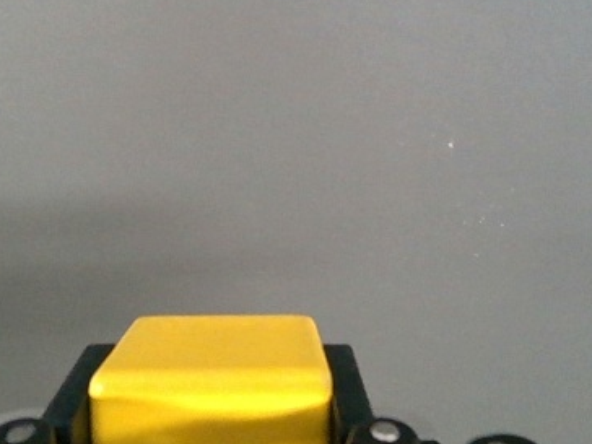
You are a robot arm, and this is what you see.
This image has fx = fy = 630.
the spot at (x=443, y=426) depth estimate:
62 cm.
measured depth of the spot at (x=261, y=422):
13 cm.
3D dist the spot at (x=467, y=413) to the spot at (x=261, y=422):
53 cm.
